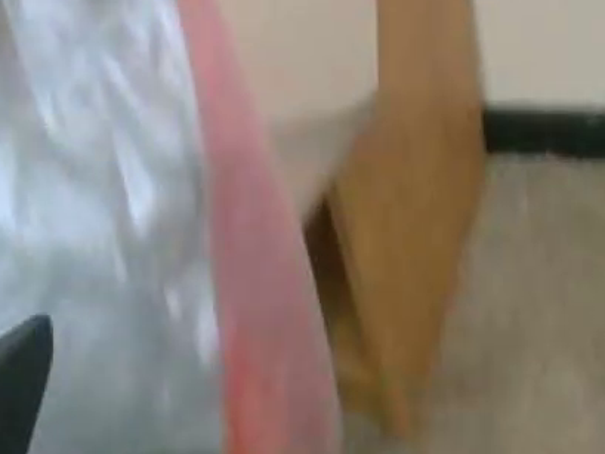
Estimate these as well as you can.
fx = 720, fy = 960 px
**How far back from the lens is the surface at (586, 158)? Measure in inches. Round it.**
33 inches

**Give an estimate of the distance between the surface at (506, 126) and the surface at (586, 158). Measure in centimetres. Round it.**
10 centimetres

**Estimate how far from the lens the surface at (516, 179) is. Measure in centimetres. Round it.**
86 centimetres

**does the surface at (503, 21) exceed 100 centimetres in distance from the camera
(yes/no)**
no

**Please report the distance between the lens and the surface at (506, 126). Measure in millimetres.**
880 millimetres

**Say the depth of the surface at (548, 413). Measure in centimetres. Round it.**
69 centimetres

